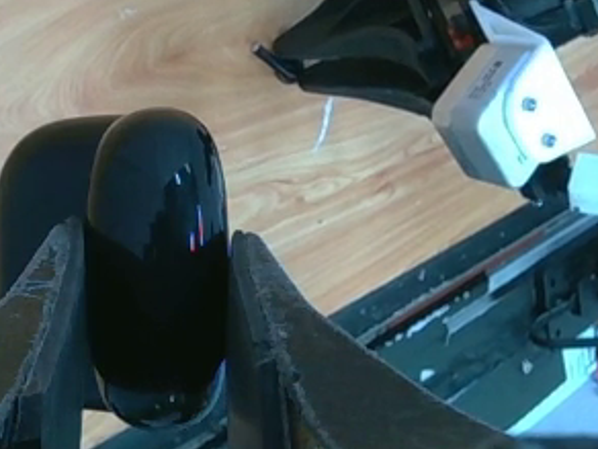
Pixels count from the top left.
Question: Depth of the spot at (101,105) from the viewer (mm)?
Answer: That's 406 mm.

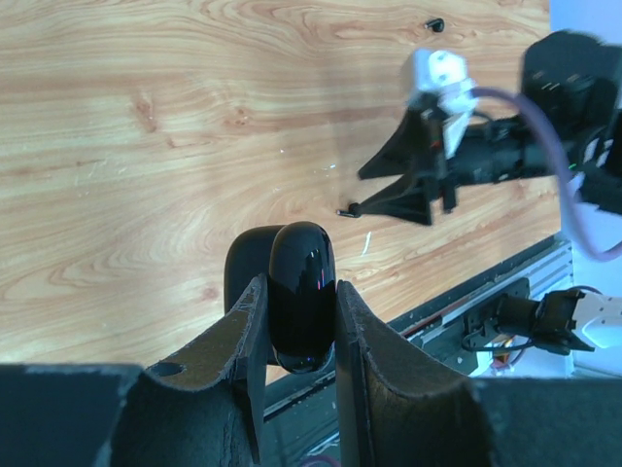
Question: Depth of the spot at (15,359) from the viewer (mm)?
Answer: That's 306 mm.

